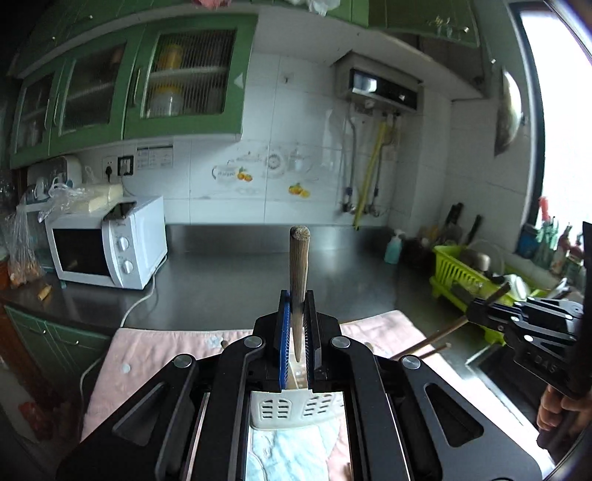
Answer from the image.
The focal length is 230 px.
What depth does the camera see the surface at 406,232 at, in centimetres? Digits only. 103
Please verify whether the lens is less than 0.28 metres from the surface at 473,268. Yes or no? No.
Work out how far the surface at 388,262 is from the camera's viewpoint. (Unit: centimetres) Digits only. 103
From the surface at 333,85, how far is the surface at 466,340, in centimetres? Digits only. 112
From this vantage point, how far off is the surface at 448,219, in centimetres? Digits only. 99
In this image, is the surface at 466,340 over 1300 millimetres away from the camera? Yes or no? No.
